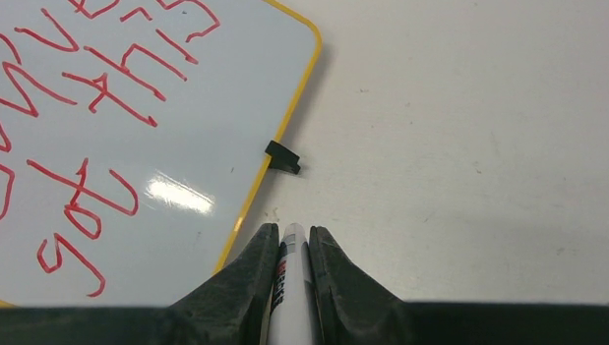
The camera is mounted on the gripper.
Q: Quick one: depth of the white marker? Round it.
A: About 10cm.
